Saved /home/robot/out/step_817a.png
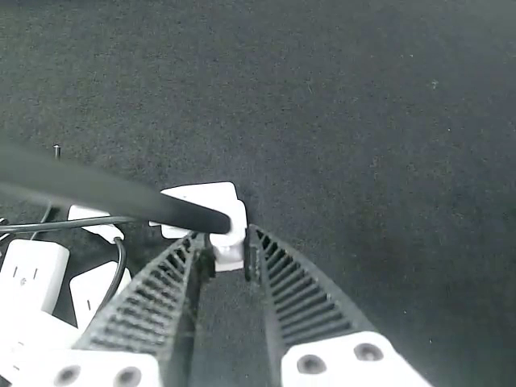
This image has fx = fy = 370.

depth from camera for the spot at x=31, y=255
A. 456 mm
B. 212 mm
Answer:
B
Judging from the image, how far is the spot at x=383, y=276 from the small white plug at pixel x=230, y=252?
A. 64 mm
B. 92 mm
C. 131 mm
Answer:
C
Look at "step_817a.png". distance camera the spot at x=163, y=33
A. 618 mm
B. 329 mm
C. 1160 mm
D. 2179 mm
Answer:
B
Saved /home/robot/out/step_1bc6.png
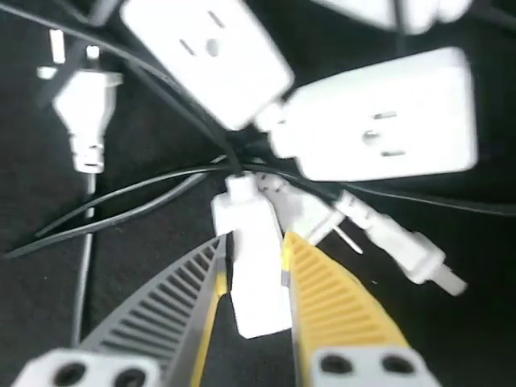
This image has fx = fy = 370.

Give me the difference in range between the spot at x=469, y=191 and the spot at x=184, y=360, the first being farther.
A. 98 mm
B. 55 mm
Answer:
B
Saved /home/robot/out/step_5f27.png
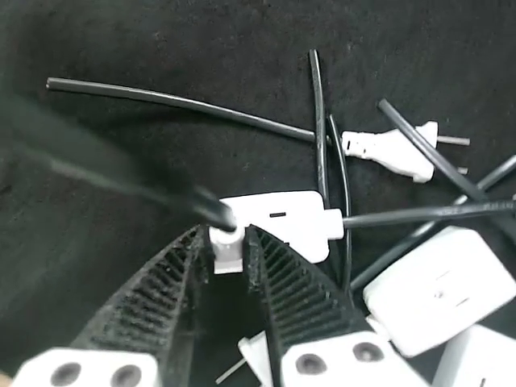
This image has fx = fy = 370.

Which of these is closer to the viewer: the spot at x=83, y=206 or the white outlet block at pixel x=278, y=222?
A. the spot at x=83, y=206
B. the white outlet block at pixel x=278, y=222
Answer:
B
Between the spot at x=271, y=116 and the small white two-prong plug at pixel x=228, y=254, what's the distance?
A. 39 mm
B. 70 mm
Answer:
B
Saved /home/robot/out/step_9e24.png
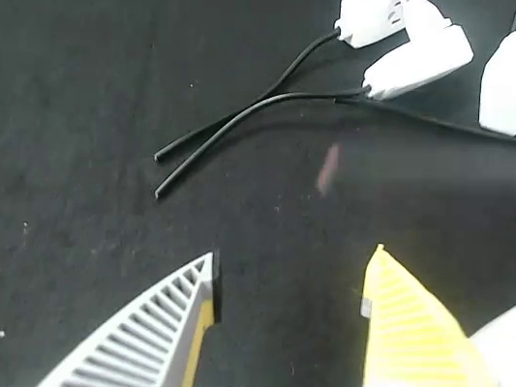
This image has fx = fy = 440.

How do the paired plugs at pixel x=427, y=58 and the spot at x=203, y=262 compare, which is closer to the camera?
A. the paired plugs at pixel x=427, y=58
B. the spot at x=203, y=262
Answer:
B
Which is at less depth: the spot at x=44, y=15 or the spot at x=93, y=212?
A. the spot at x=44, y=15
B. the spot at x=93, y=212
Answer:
B
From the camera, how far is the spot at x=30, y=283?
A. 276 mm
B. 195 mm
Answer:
B
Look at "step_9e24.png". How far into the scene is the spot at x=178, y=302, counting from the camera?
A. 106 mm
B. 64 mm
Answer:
A
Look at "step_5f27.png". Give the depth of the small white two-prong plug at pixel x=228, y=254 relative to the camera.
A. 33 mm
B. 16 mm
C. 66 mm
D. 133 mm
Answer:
D
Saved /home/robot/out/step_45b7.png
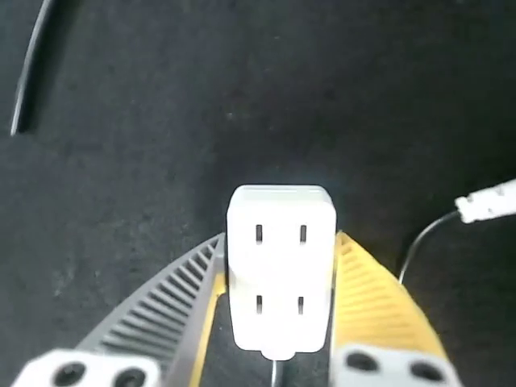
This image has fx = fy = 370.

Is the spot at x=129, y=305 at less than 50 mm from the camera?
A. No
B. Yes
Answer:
A
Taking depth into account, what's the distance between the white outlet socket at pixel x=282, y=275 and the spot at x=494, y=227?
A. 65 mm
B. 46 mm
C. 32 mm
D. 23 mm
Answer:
A
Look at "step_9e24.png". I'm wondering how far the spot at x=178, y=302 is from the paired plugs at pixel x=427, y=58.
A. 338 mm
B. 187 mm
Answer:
B
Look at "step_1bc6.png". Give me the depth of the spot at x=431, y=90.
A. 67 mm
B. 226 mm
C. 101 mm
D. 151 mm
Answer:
C
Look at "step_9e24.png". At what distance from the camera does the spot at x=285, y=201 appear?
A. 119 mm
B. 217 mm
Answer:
B
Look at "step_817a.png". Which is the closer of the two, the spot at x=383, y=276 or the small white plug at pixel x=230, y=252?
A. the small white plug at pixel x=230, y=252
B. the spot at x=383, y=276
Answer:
A
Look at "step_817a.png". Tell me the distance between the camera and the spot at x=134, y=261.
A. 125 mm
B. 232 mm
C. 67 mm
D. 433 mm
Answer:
B
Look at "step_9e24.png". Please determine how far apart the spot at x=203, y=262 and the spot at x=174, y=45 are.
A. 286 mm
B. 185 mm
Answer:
B
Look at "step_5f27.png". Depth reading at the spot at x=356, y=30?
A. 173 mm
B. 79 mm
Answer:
A
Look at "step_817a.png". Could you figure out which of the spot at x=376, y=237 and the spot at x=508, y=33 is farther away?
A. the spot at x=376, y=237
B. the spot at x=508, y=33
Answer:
B
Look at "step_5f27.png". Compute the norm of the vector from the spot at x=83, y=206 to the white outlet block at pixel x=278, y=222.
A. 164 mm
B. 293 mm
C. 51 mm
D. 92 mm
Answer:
D
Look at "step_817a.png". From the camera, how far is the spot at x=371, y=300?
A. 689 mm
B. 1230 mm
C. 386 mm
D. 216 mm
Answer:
D
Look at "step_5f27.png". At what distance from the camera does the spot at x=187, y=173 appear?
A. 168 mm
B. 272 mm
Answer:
A
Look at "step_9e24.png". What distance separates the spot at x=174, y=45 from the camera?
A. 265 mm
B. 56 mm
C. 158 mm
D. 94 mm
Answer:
A
